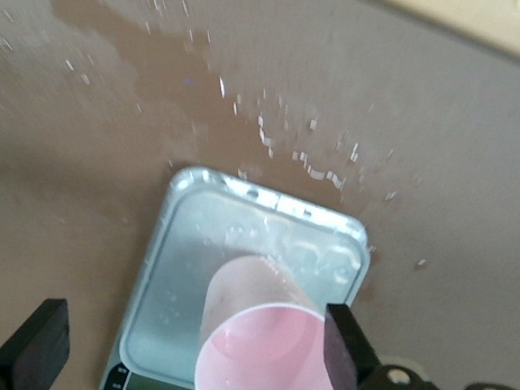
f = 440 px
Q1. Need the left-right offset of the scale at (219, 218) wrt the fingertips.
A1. 7 mm to the right.

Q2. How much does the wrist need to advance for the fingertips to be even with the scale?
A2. 119 mm.

